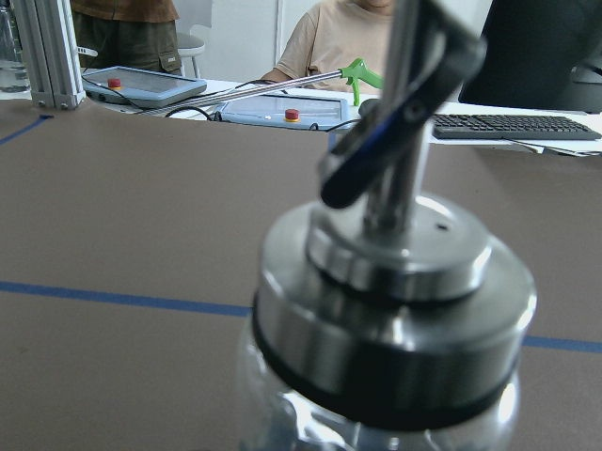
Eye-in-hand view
Where along the depth axis is the point at (389, 312), counting from the camera? In inches, please. Digits only. 3.1
What's farther from the viewpoint: the point at (211, 235) or the point at (372, 303)? point at (211, 235)
I'm checking: the point at (325, 263) further than 2 inches from the camera? Reply YES or NO. YES
Quick sanity check: the point at (488, 120) more than 68 inches out from the camera? Reply YES or NO. NO
Taking depth into account, what's the distance between the point at (114, 371) and the point at (325, 263)? In inches, please. Digits only. 8.7
How far is the point at (114, 371) from me, looking through this camera? In inches, please. Digits only. 10.0
What's the spatial distance between the point at (211, 235) and the point at (488, 120)? In inches, please. Digits only. 36.0
Checking: how far is the point at (352, 220) from my camera right now? In inches, please. Digits only. 3.4
